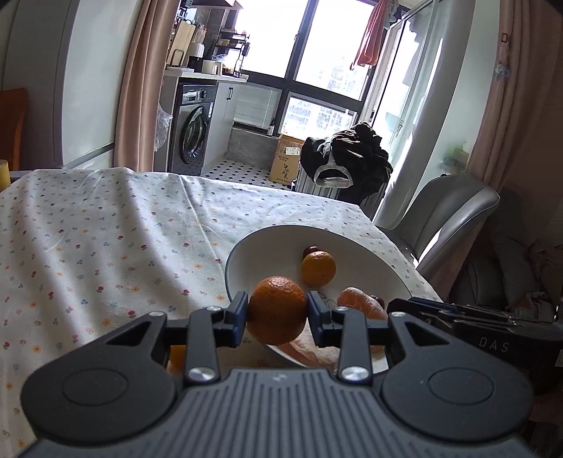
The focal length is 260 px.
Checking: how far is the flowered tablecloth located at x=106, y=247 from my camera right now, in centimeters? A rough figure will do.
It's about 25 cm away.

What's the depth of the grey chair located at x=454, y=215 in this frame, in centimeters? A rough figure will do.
The grey chair located at x=454, y=215 sits about 87 cm away.

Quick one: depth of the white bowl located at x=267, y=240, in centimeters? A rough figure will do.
Looks like 30 cm.

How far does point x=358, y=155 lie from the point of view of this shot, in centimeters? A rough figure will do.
I'd estimate 108 cm.

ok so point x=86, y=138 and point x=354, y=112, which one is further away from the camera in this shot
The farther one is point x=354, y=112.

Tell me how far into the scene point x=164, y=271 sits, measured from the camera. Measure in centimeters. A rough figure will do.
It's 24 cm away.

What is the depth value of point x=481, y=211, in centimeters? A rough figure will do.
72 cm or so.

